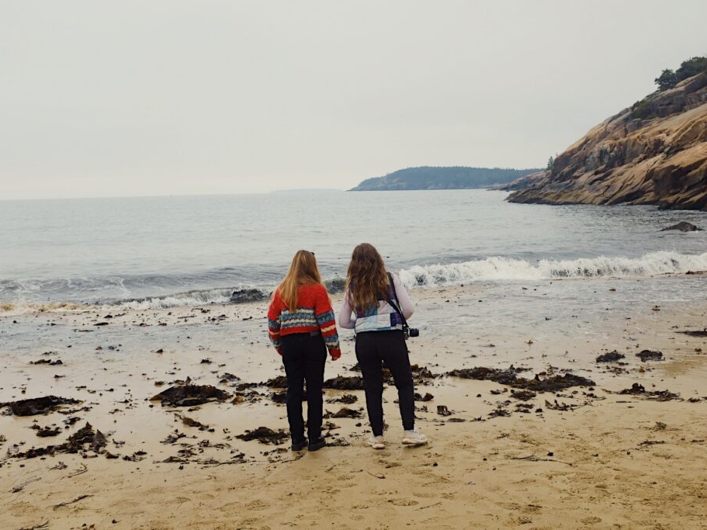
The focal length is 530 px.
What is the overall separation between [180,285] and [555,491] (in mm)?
19318

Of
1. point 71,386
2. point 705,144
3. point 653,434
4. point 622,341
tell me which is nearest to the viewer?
point 653,434

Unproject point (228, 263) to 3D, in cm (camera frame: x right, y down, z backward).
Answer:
(-626, -8, -2680)

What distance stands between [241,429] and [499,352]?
491 centimetres

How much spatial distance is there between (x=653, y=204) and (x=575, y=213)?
8.30m

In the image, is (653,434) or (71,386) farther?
(71,386)

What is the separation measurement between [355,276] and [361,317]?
406 millimetres

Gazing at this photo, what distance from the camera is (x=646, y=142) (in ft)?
198

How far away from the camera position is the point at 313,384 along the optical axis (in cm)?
532

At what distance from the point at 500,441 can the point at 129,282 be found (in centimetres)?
1975

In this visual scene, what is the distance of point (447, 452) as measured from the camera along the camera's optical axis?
5.01 m

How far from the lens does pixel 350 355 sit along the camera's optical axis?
9.34m

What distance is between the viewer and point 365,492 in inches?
168

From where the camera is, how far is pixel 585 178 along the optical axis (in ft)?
227

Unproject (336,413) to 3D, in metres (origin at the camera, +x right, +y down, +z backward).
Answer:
(-0.20, 1.77, -6.35)

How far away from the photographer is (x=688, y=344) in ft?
29.3

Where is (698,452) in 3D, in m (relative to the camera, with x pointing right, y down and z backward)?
(3.04, 1.65, -4.64)

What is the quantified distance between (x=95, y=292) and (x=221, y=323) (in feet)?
31.1

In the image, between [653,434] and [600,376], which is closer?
[653,434]

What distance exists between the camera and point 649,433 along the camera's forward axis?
5171 millimetres

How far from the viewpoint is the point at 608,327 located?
10.7 m

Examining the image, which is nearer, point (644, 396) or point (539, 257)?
point (644, 396)

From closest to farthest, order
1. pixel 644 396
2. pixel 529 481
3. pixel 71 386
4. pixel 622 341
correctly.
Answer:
pixel 529 481
pixel 644 396
pixel 71 386
pixel 622 341
